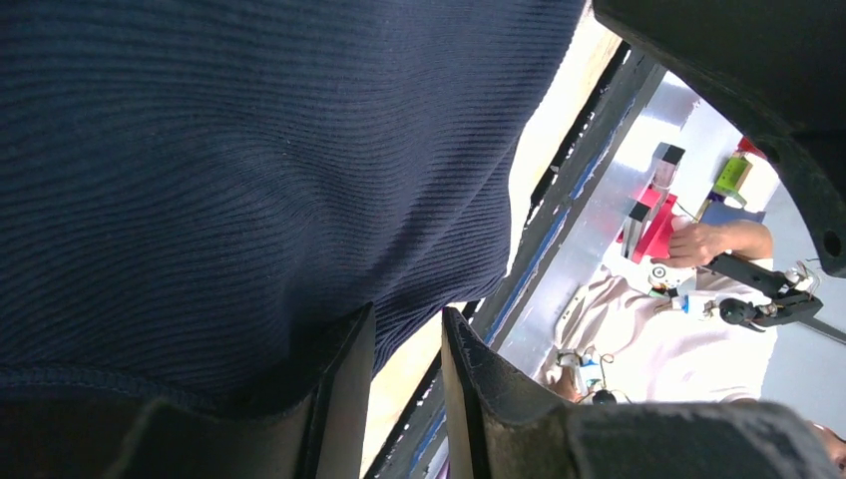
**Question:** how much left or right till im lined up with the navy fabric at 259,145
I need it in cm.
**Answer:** left 2.3 cm

